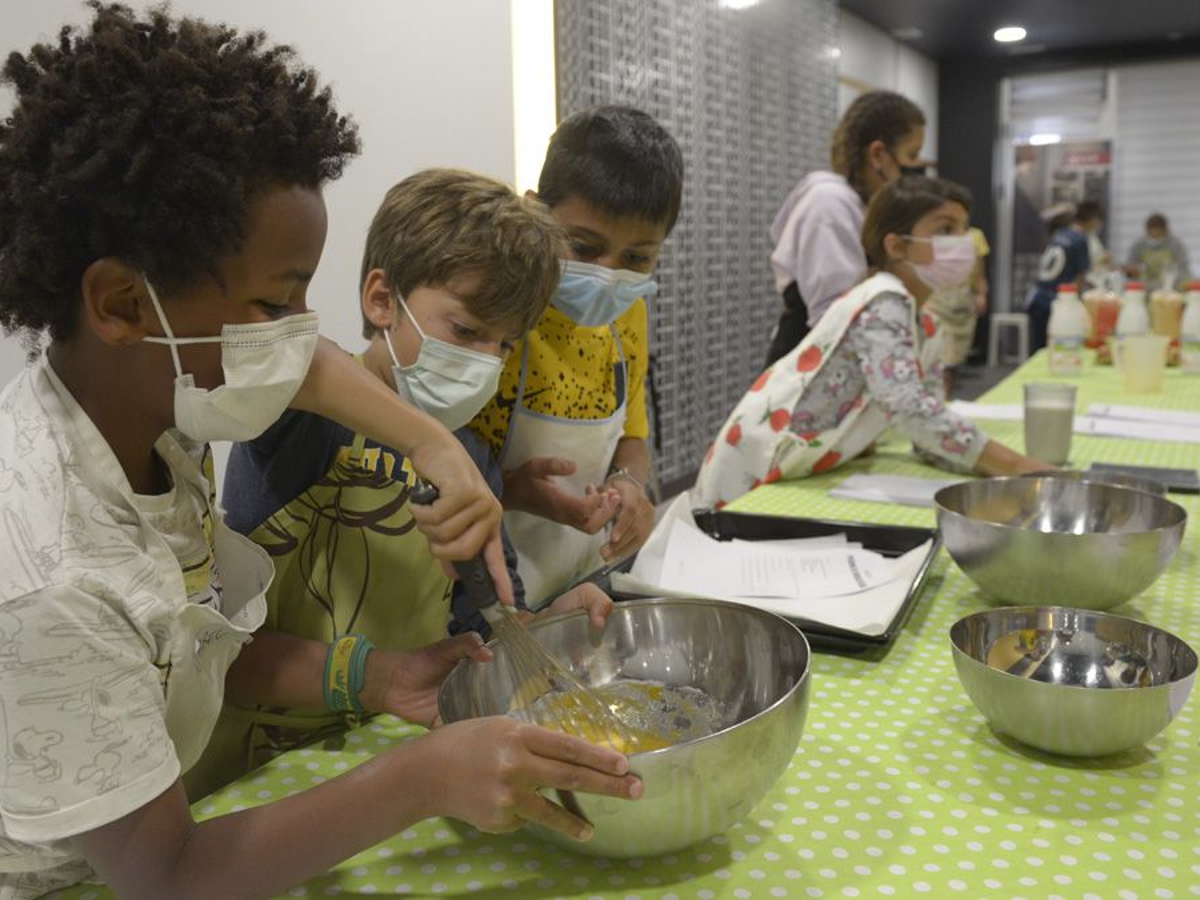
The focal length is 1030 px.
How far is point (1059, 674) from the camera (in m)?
0.924
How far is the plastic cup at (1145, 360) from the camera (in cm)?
282.6
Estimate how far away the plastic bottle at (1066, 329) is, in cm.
326.2
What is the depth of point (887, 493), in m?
1.817
